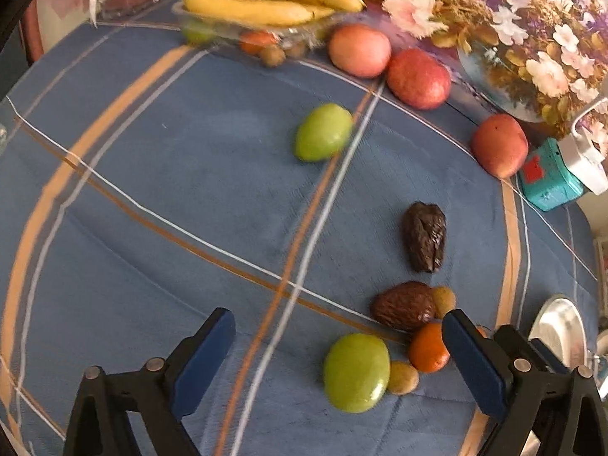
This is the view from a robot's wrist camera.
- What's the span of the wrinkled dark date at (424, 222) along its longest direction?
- About 0.052 m
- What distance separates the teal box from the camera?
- About 0.262 m
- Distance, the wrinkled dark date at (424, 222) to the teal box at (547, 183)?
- About 0.248 m
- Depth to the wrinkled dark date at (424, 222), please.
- About 0.183 m
